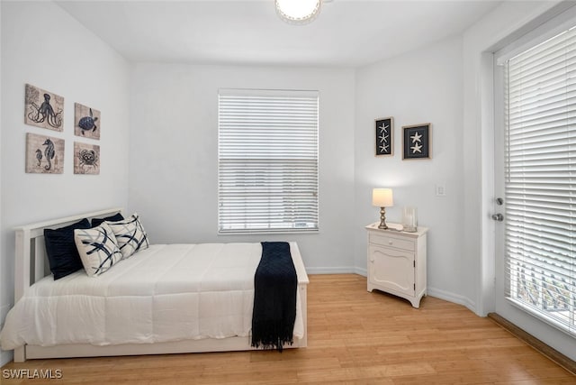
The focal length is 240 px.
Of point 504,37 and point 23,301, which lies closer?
point 23,301

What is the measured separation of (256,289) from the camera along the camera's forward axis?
1.80 m

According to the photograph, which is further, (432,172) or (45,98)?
(432,172)

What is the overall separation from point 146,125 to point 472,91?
3.71 metres

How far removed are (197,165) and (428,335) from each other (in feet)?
10.00

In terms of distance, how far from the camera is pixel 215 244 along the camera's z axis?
9.05 ft

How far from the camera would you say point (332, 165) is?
3332 mm

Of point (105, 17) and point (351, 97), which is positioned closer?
point (105, 17)

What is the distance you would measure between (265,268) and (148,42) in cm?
272

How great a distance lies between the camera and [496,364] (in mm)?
1728

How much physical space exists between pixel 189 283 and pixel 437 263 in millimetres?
2562

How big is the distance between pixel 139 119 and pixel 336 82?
8.60ft

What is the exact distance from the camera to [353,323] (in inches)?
87.0

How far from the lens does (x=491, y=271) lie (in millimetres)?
2316

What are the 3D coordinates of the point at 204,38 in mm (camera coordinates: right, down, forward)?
(-878, -1623, 2582)

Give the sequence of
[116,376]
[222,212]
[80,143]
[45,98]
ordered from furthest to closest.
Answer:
[222,212] → [80,143] → [45,98] → [116,376]

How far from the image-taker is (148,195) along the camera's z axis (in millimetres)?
3156

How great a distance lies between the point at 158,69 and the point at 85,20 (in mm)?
859

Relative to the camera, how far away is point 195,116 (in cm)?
319

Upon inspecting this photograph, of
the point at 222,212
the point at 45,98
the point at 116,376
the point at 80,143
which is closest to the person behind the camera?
the point at 116,376

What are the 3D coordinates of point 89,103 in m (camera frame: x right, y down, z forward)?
(-2.02, -0.91, 2.49)

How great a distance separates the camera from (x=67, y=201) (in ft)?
7.29

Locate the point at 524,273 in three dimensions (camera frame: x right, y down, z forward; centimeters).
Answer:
(196, 67, 203)
